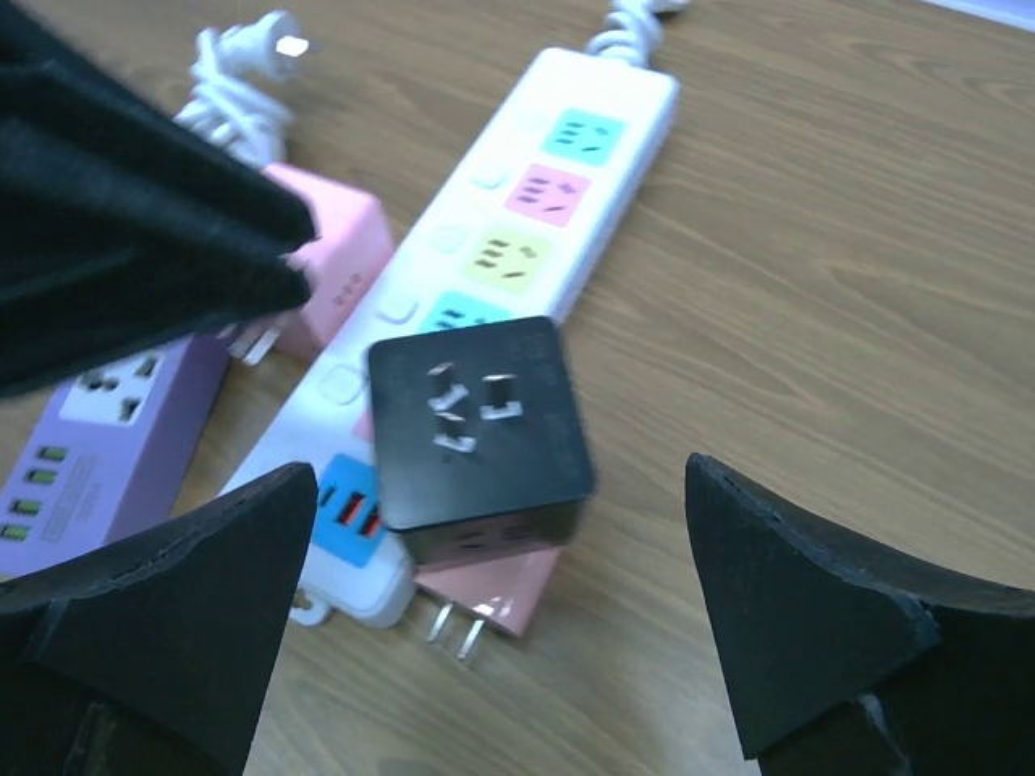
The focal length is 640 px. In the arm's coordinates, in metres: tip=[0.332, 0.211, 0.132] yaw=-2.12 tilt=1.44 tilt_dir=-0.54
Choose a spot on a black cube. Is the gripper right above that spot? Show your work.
Black cube: pixel (477, 438)
Going straight down, the gripper lands at: (506, 513)
Error right in the image: about -0.008 m
Error up in the image: about 0.021 m
Image right, in the arm's axes = (cos(yaw), sin(yaw)) = (cos(-2.12), sin(-2.12)) = (-0.522, -0.853)
Image up, in the arm's axes = (-sin(yaw), cos(yaw)) = (0.853, -0.522)
Move = error right * image right + error up * image up = -0.008 * (-0.522, -0.853) + 0.021 * (0.853, -0.522) = (0.022, -0.004) m
Target = tip + move = (0.332, 0.211) + (0.022, -0.004) = (0.354, 0.207) m
Length of the move = sqrt(0.022^2 + (-0.004)^2) = 0.022 m
Lined up (within 0.02 m)? 0.022 >= 0.02, so no
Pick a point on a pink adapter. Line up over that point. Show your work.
Pink adapter: pixel (526, 587)
Going straight down, the gripper lands at: (506, 513)
Error right in the image: about 0.002 m
Error up in the image: about -0.003 m
Image right, in the arm's axes = (cos(yaw), sin(yaw)) = (cos(-2.12), sin(-2.12)) = (-0.522, -0.853)
Image up, in the arm's axes = (-sin(yaw), cos(yaw)) = (0.853, -0.522)
Move = error right * image right + error up * image up = 0.002 * (-0.522, -0.853) + (-0.003) * (0.853, -0.522) = (-0.004, 0.000) m
Target = tip + move = (0.332, 0.211) + (-0.004, 0.000) = (0.328, 0.211) m
Length of the move = sqrt((-0.004)^2 + 0.000^2) = 0.004 m
Already lined up (within 0.02 m)? 0.004 < 0.02, so yes
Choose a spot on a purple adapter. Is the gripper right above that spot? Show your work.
Purple adapter: pixel (114, 438)
Going straight down, the gripper lands at: (506, 513)
Error right in the image: about -0.159 m
Error up in the image: about 0.054 m
Image right, in the arm's axes = (cos(yaw), sin(yaw)) = (cos(-2.12), sin(-2.12)) = (-0.522, -0.853)
Image up, in the arm's axes = (-sin(yaw), cos(yaw)) = (0.853, -0.522)
Move = error right * image right + error up * image up = -0.159 * (-0.522, -0.853) + 0.054 * (0.853, -0.522) = (0.129, 0.107) m
Target = tip + move = (0.332, 0.211) + (0.129, 0.107) = (0.461, 0.318) m
Length of the move = sqrt(0.129^2 + 0.107^2) = 0.168 m
Lined up (within 0.02 m)? 0.168 >= 0.02, so no
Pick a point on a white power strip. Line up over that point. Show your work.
White power strip: pixel (550, 180)
Going straight down, the gripper lands at: (506, 513)
Error right in the image: about 0.016 m
Error up in the image: about 0.182 m
Image right, in the arm's axes = (cos(yaw), sin(yaw)) = (cos(-2.12), sin(-2.12)) = (-0.522, -0.853)
Image up, in the arm's axes = (-sin(yaw), cos(yaw)) = (0.853, -0.522)
Move = error right * image right + error up * image up = 0.016 * (-0.522, -0.853) + 0.182 * (0.853, -0.522) = (0.147, -0.109) m
Target = tip + move = (0.332, 0.211) + (0.147, -0.109) = (0.479, 0.102) m
Length of the move = sqrt(0.147^2 + (-0.109)^2) = 0.183 m
Already lined up (within 0.02 m)? 0.183 >= 0.02, so no
